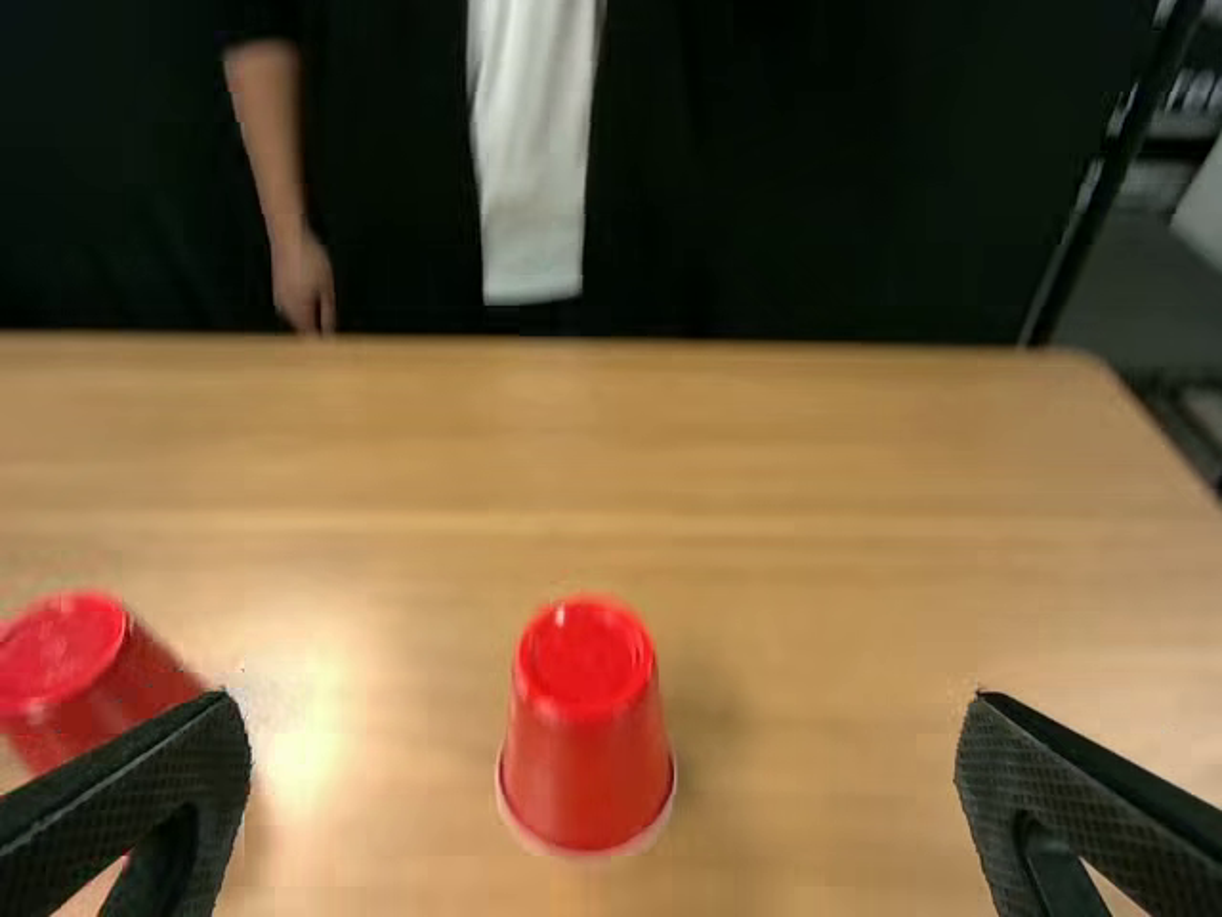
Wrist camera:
[INFO] width (the cup at (587, 763)): 7.2 centimeters
